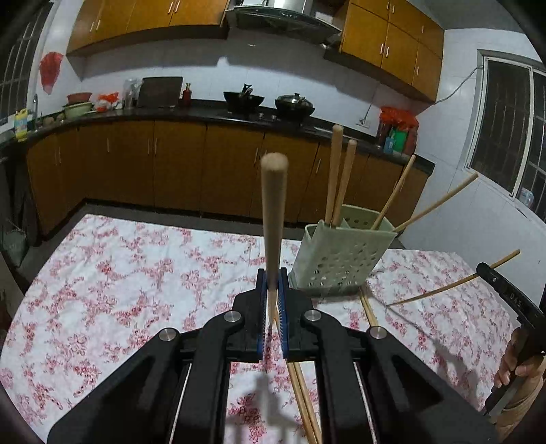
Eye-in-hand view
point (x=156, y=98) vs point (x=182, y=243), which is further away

Point (x=156, y=98).

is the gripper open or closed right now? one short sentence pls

the gripper looks closed, with its two black fingers together around a wooden stick.

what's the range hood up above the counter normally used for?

it's used to pull away smoke, steam and smells while cooking.

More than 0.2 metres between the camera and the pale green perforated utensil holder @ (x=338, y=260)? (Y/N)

Y.

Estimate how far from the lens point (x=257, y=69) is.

1.48 metres.

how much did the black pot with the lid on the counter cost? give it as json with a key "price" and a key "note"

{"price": null, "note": "can't tell the price from the photo"}

